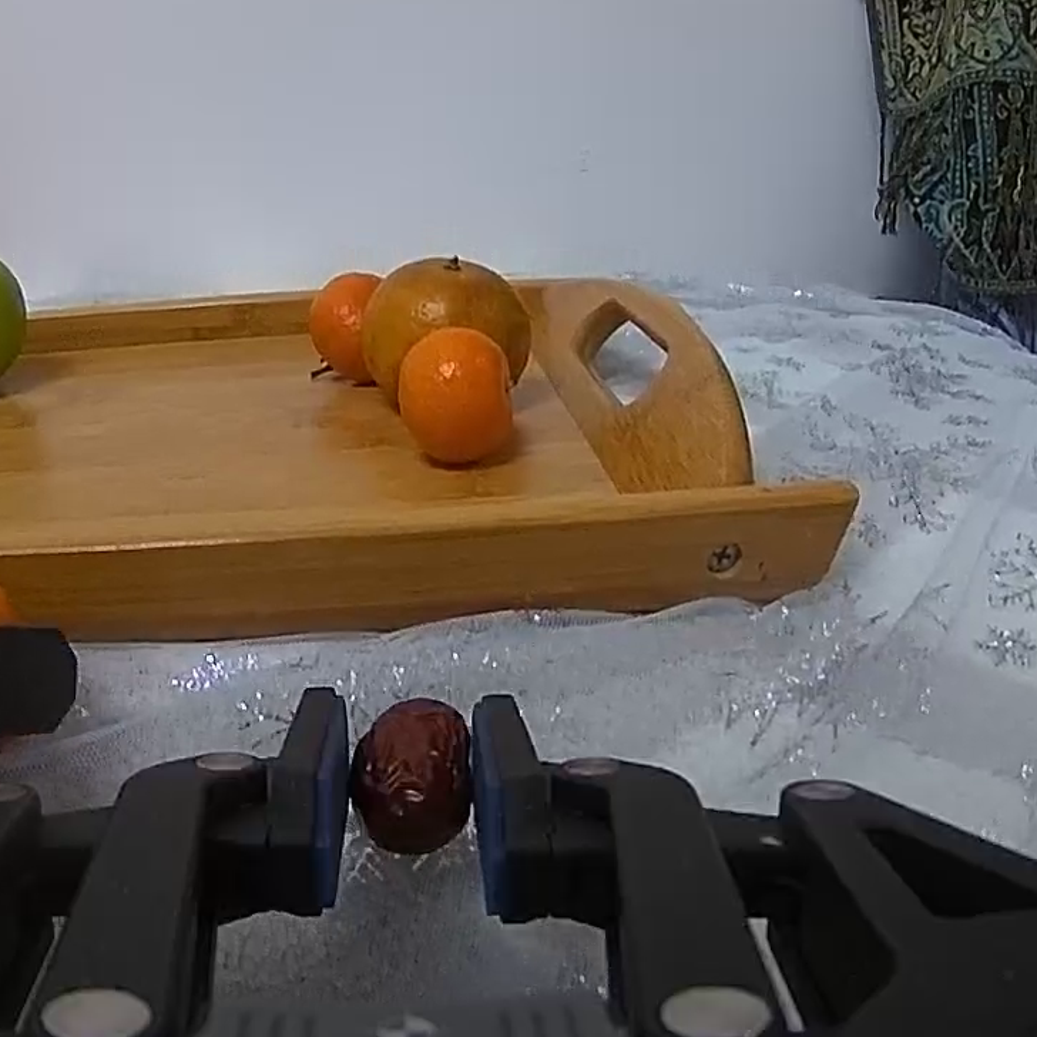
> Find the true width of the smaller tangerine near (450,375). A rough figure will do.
roughly 3 cm
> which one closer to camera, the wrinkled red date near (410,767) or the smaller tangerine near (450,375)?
the wrinkled red date
